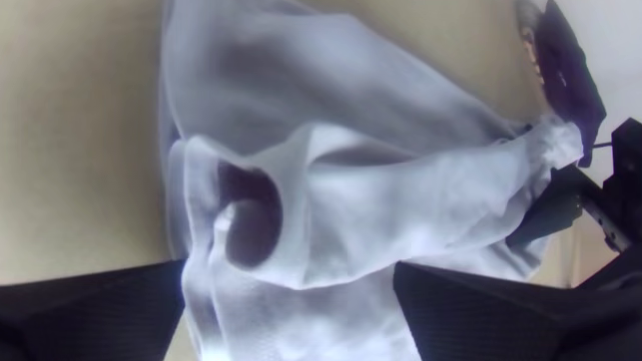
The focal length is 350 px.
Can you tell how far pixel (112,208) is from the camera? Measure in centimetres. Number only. 9.9
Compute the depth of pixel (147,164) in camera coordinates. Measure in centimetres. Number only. 10.8
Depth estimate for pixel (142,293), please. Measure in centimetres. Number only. 7.2
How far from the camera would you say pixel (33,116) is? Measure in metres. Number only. 0.082
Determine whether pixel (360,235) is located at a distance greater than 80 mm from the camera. yes
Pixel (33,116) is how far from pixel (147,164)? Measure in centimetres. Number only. 4.5
